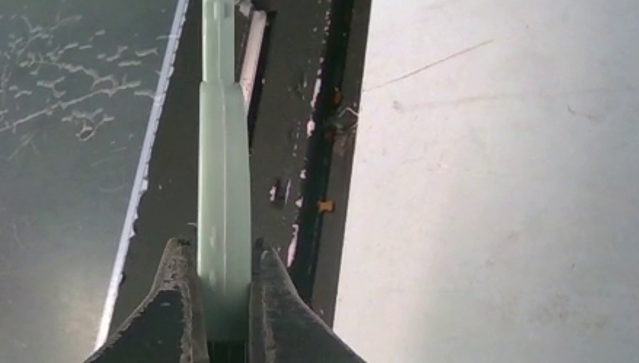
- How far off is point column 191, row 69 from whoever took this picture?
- Looks like 43.8 cm.
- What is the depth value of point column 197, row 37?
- That's 44.6 cm.
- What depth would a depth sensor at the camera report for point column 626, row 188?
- About 30.4 cm from the camera.
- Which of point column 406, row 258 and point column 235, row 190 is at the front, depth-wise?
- Point column 235, row 190 is closest.
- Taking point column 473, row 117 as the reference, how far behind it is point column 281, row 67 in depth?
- Approximately 6.3 cm.
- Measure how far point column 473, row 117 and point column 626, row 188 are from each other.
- The distance is about 8.1 cm.
